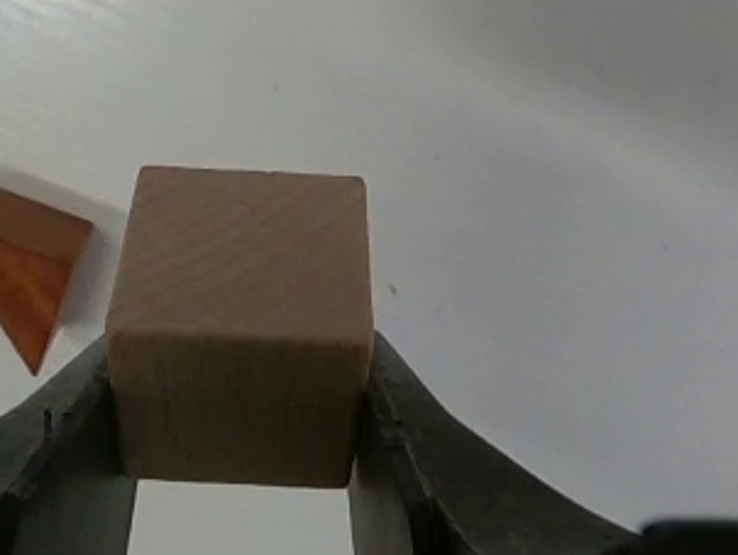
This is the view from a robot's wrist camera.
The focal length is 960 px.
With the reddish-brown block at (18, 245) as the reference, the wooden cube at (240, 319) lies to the right in the picture.
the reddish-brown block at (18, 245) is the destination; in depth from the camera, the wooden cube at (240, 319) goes farther
